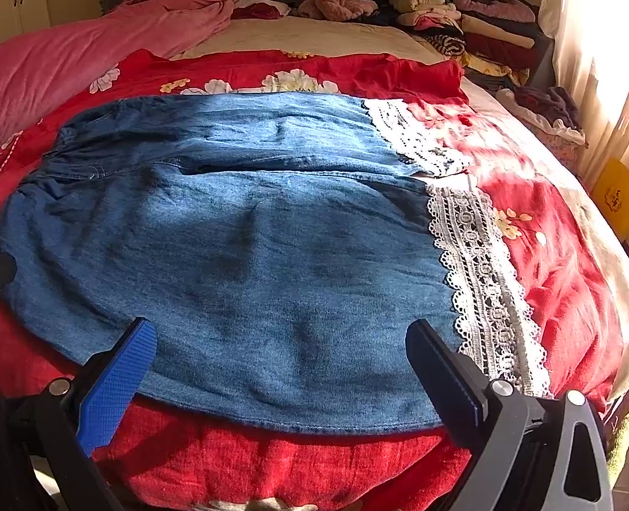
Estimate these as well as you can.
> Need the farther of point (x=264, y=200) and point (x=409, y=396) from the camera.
Point (x=264, y=200)
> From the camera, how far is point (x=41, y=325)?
146 mm
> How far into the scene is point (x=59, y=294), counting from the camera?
165 mm
